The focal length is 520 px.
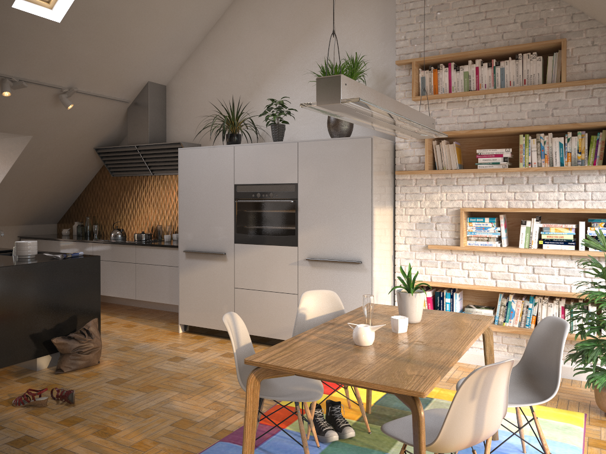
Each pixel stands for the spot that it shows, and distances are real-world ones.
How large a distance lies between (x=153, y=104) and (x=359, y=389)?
4.40m

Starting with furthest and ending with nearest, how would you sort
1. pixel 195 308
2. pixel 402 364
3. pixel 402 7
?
1. pixel 195 308
2. pixel 402 7
3. pixel 402 364

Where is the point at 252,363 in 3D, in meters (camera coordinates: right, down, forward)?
(-0.21, 0.68, 2.24)

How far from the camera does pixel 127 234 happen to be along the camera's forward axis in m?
7.16

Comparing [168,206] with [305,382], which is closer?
[305,382]

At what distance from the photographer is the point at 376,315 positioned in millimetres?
3110

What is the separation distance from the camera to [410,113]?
110 inches

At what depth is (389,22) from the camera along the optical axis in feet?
17.3

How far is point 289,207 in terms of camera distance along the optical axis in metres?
4.97

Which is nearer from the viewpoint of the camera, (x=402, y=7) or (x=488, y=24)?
(x=488, y=24)

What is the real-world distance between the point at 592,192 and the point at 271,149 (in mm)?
2788

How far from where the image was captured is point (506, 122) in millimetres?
4470

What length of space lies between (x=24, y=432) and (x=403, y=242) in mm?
3330

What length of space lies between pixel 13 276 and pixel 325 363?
10.3ft

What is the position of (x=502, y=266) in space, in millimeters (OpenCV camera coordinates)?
(1713, 528, 4496)

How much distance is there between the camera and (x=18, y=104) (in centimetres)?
564

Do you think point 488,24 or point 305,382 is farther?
point 488,24

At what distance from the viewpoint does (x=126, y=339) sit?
17.7 feet

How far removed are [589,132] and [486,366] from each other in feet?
10.6

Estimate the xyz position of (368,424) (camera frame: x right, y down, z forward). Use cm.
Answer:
(42, 139, 332)

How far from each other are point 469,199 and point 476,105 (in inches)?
32.5

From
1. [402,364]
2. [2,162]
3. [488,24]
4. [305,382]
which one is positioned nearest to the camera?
[402,364]

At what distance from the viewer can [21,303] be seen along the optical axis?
427 cm
